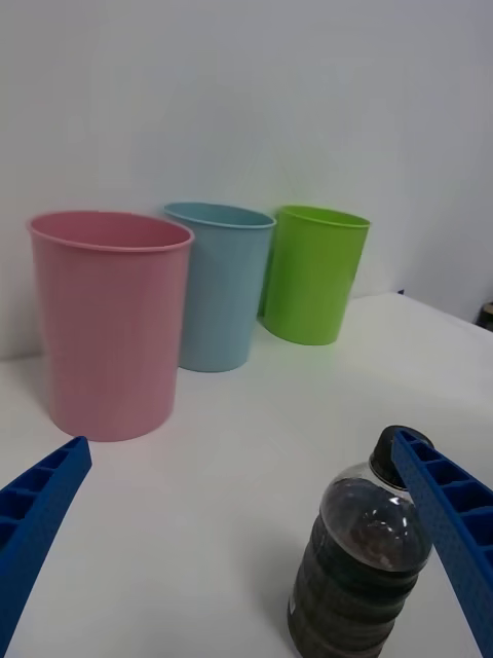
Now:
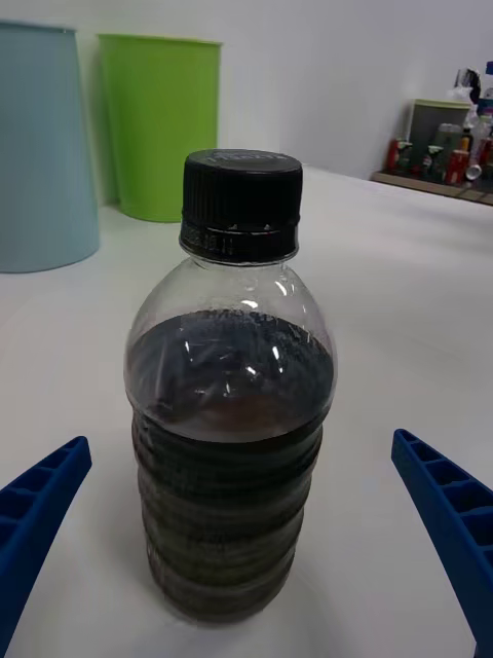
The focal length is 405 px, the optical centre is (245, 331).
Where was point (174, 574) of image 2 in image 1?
[312, 631]
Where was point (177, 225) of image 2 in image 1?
[306, 348]
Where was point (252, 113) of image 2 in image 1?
[380, 254]
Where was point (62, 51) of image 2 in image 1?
[265, 239]
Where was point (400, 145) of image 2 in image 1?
out of view
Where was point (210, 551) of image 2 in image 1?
[342, 623]
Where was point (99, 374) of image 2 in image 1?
[251, 472]
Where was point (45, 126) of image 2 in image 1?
[242, 283]
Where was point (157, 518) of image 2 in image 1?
[315, 594]
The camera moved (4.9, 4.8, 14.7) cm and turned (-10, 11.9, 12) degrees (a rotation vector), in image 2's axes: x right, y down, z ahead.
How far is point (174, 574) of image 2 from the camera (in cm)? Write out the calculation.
In image 1: (312, 631)
Lens distortion: small
Corrected for the turn = (312, 631) rotated by (10, -11.9, -12) degrees = (272, 519)
Shift in x = 272 - 174 = 98 px
Pixels from centre = 272 - 245 = 27 px
Depth = (focal length * move right - pixels from centre * move ahead) / shift = (405 * 4.9 - 27 * 14.7) / 98 = (1984.5 - 396.9) / 98 = 1587.6 / 98 = 16.2 cm
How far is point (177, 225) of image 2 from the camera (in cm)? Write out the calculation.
In image 1: (306, 348)
Lens distortion: small
Corrected for the turn = (306, 348) rotated by (10, -11.9, -12) degrees = (217, 273)
Shift in y = 273 - 225 = 48 px
Pixels from centre = 273 - 331 = -58 px
Depth = (focal length * move down - pixels from centre * move ahead) / shift = (405 * 4.8 - (-58) * 14.7) / 48 = (1944 - (-852.6)) / 48 = 2796.6 / 48 = 58.3 cm
